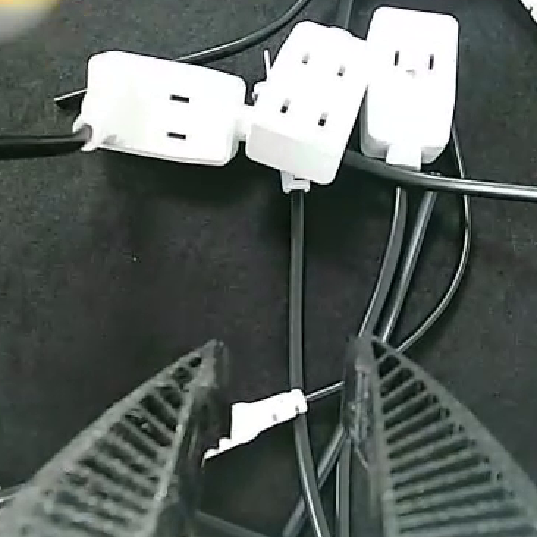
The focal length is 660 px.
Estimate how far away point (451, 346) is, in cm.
21.6
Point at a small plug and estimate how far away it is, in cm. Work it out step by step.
Location: (253, 423)
Edges: (243, 402), (259, 435)
Apparent size = √((259 − 243)² + (435 − 402)²) = 37 px
True size ≈ 1.1 cm
Depth = focal length × true size ÷ apparent size = 660 × 1.1 ÷ 37 = 19.6 cm
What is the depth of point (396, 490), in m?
0.09
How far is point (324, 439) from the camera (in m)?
0.21
